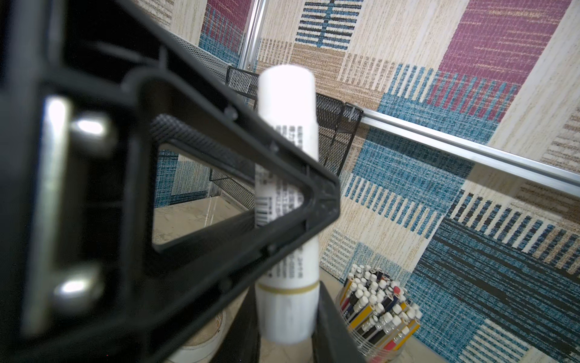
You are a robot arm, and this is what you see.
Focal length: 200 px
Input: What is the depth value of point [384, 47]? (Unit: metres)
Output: Point [384, 47] sits about 0.459 m away.
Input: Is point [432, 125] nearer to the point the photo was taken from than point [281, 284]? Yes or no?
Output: no
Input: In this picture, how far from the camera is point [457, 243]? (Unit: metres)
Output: I'd say 0.428 m.
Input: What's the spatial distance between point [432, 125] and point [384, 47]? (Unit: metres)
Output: About 0.196 m, straight-line.
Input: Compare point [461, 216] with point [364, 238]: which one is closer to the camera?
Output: Point [461, 216] is closest.
